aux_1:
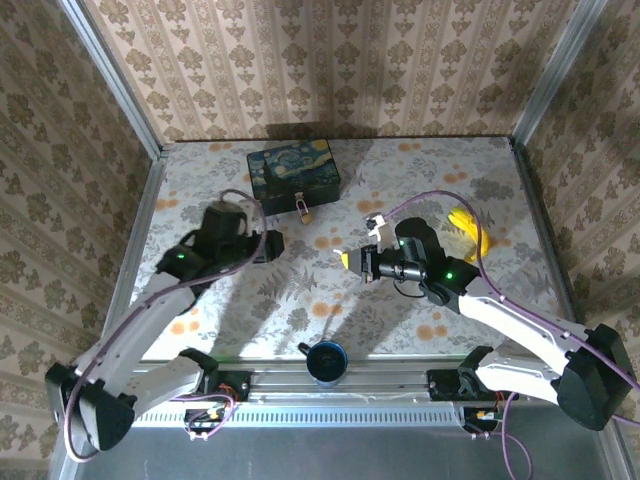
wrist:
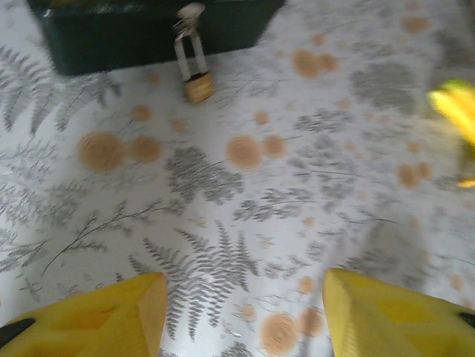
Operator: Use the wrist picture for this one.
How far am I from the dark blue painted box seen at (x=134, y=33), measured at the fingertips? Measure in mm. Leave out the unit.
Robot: 252
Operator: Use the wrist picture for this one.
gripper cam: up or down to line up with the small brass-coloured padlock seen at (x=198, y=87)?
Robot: up
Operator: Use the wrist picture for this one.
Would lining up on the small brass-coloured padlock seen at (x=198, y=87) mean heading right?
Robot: No
